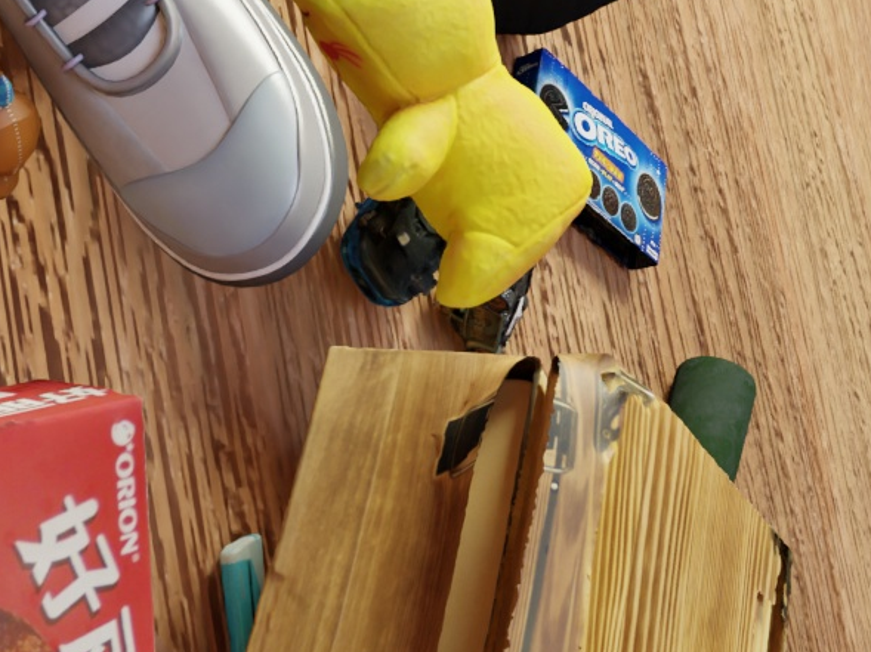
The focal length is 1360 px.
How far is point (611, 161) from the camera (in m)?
0.864
